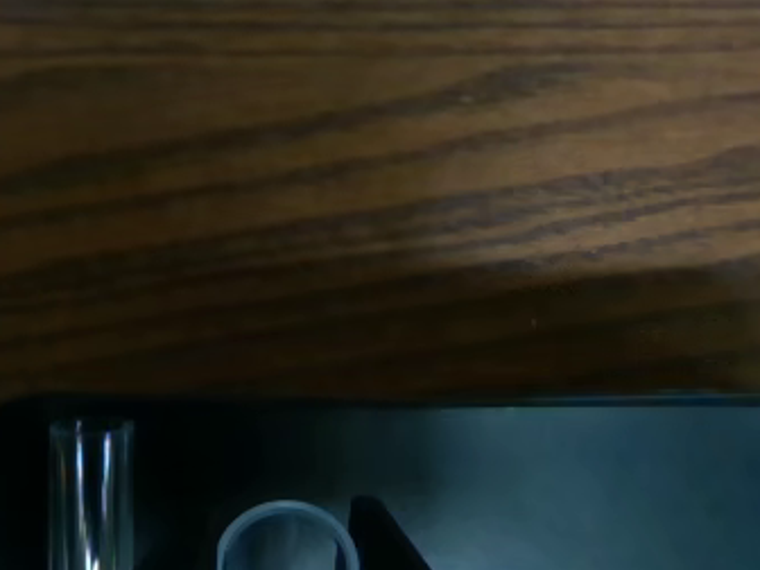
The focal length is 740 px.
the black tray located at (x=695, y=534) forward distance from tips along the tool axis - 0.050 metres
lateral correction for the black tray located at (x=695, y=534) - right
